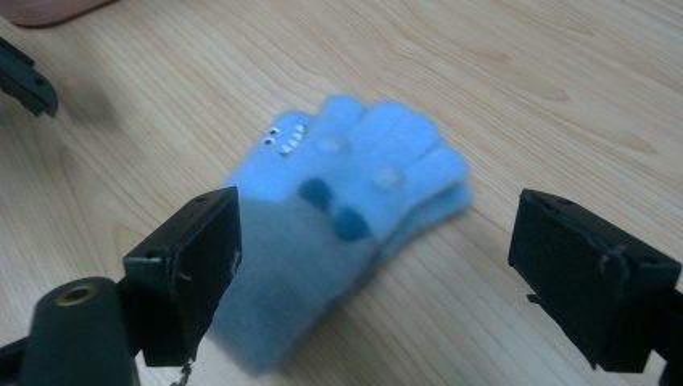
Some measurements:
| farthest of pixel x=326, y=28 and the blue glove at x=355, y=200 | Pixel x=326, y=28. |
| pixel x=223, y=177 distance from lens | 17.1 cm. |
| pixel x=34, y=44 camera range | 21.2 cm. |
